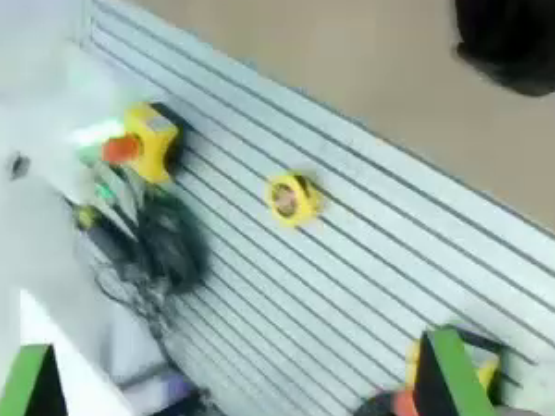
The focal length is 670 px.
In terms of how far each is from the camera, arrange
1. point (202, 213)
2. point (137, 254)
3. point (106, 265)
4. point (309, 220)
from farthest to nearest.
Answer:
point (106, 265)
point (137, 254)
point (202, 213)
point (309, 220)

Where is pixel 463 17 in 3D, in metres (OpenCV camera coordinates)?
(0.084, -0.083, 0.282)

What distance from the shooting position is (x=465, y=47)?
286 millimetres

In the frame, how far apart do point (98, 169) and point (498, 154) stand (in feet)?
2.162

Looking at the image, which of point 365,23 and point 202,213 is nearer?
point 365,23

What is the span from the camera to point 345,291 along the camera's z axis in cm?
73.1

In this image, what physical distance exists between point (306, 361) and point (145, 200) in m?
0.318

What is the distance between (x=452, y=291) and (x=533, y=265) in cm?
9.6

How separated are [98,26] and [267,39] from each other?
20.48 inches

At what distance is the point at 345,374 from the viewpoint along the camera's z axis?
0.769 m

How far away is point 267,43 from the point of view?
0.512 metres

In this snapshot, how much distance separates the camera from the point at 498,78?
0.288m

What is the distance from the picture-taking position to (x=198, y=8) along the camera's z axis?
1.826 feet

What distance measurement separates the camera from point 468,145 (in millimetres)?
409

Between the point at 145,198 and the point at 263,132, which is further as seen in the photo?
the point at 145,198

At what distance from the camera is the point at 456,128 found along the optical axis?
16.20 inches

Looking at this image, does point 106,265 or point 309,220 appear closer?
point 309,220

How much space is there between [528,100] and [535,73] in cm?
9.9

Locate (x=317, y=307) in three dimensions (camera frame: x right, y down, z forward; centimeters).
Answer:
(4.7, 11.6, 77.3)

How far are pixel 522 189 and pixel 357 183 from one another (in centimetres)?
29.0

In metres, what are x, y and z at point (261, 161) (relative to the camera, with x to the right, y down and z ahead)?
(-0.018, -0.053, 0.771)

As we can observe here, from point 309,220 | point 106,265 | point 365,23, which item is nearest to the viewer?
point 365,23

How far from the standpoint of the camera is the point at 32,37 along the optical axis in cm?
196.5
